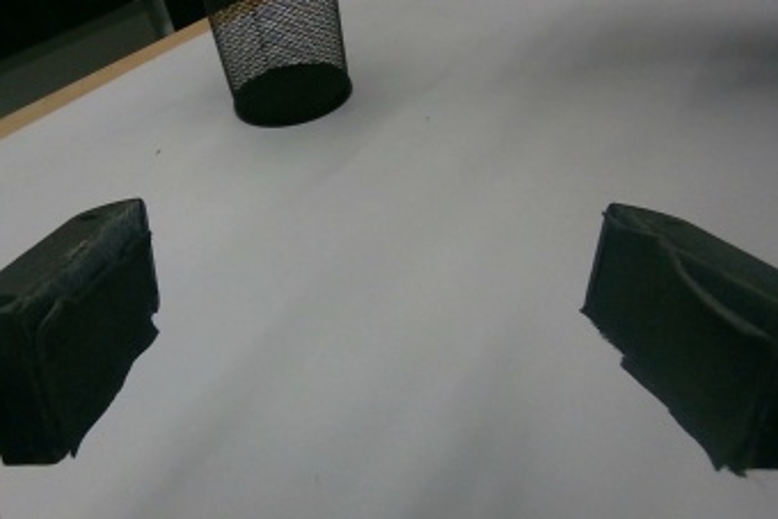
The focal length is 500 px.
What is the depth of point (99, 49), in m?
1.727
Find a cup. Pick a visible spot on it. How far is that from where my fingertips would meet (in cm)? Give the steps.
Where the fingertips would meet: pixel (380, 253), depth ~ 11.2 cm
Cup: pixel (289, 49), depth ~ 29.5 cm
Forward = object depth - fingertip depth = 29.5 - 11.2 = 18.3 cm
Right of the fingertips ~ -3.8 cm
Down from the fingertips ~ -11.9 cm
Straight-line distance = sqrt(forward**2 + right**2 + down**2) = sqrt(18.3**2 + (-3.8)**2 + (-11.9)**2) = 22.2 cm
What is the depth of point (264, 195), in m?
0.270
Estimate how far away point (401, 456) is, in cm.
15.6
